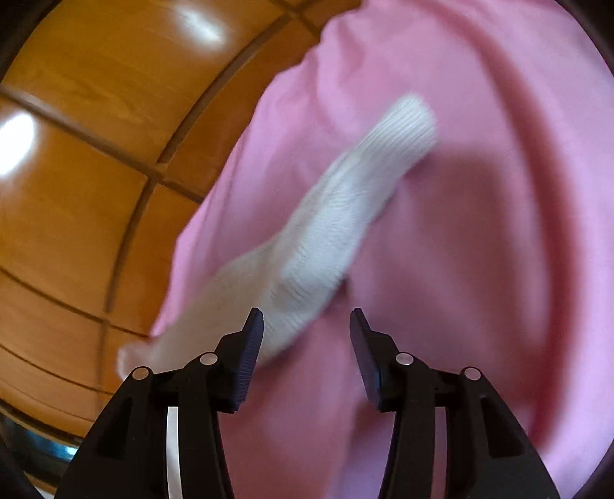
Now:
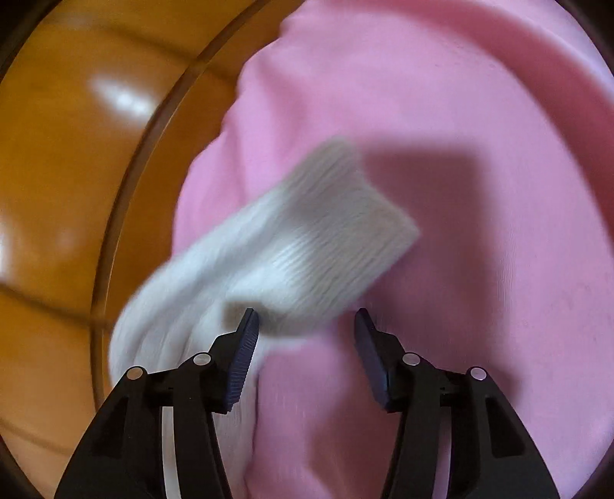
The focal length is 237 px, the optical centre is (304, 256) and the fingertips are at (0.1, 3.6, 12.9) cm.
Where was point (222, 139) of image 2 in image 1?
[302, 65]
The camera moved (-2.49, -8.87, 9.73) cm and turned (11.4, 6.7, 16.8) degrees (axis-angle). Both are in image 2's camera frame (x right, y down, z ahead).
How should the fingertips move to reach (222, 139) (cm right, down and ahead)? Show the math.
In image 1: (302, 65)
Lens distortion: too large to triangulate
Depth ≈ 21.6 cm
Right of the camera ≈ -8.6 cm
Down from the camera ≈ -12.3 cm
From the fingertips = (right, down, depth) - fingertips = (-8.6, -12.3, 21.6) - (0.1, 3.6, 12.9) = (-8.7, -15.9, 8.7) cm
If I closed now, would that point be between the fingertips? no
